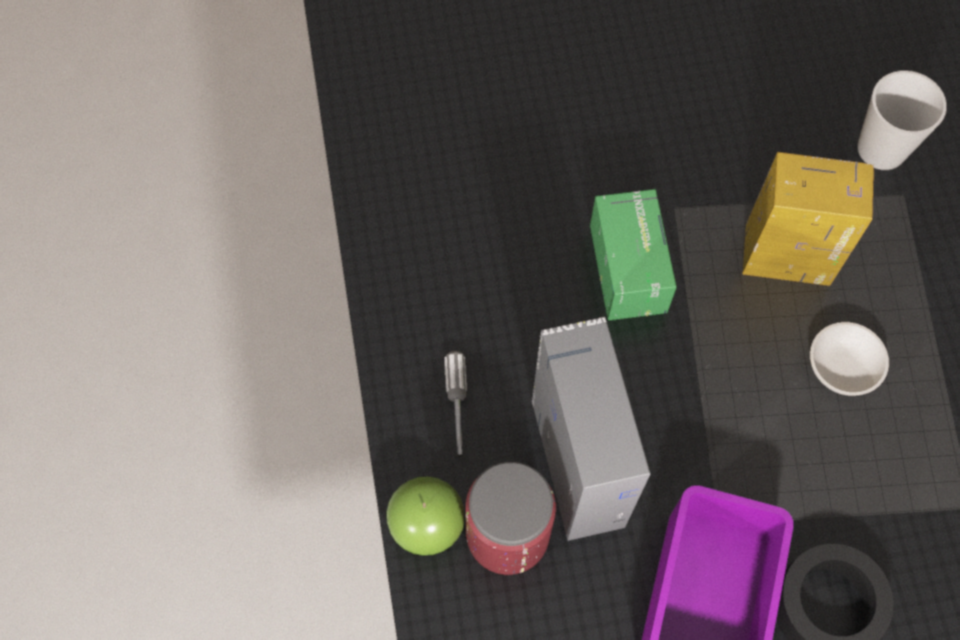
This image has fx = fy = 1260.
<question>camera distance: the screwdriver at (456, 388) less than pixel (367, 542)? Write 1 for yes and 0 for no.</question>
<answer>1</answer>
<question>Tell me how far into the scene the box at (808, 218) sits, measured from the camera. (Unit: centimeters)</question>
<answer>130</answer>
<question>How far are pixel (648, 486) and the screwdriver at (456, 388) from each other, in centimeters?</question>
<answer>23</answer>
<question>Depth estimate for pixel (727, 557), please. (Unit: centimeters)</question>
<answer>132</answer>
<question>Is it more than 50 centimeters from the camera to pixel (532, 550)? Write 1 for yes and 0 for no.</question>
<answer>1</answer>
